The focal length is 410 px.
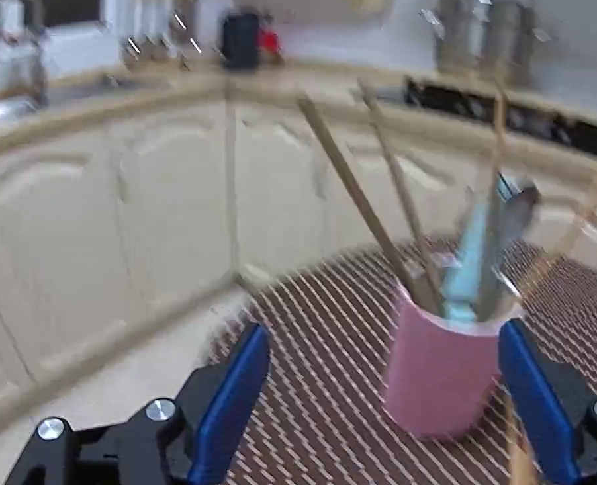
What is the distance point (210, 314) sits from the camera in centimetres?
136.5

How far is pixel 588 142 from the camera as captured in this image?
0.697 m

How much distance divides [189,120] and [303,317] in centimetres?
84.7

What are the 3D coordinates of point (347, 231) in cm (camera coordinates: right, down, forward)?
(12.1, -2.8, 101.0)

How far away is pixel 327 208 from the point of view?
1024 millimetres

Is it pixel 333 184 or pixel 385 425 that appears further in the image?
pixel 333 184

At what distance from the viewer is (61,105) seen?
2.825ft

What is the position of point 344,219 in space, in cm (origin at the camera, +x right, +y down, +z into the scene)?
(11.3, -5.7, 100.0)

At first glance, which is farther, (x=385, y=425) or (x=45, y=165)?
(x=45, y=165)

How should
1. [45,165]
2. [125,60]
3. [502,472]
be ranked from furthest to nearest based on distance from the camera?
1. [125,60]
2. [45,165]
3. [502,472]

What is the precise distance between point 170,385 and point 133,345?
0.635 ft

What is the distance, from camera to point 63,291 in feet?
2.968

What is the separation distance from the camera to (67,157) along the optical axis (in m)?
0.809

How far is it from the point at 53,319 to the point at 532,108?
4.103 feet

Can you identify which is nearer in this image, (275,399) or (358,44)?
(275,399)

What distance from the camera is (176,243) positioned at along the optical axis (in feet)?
3.863

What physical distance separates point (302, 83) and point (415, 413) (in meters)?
0.997

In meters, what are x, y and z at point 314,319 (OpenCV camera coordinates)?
(0.013, 0.067, 0.351)

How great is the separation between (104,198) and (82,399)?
1.868ft

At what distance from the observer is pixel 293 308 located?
364 millimetres

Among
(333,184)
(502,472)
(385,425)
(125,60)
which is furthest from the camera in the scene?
(125,60)

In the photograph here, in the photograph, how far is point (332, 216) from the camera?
102.2cm

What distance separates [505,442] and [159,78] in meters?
1.282
